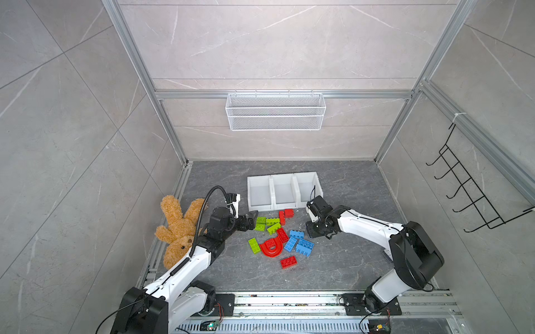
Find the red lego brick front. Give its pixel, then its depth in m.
(290, 261), 0.835 m
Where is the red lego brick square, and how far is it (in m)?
(289, 213), 0.981 m
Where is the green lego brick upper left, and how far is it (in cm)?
(262, 220), 97.5 cm
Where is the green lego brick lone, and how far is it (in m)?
(254, 246), 0.876 m
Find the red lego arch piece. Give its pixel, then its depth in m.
(272, 248), 0.887 m
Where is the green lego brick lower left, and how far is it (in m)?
(260, 227), 0.945 m
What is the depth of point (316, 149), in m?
1.22
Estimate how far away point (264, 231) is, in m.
0.94
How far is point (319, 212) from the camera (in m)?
0.72
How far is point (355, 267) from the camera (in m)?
0.84
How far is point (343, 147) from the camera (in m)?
1.21
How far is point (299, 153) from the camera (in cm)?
123.3
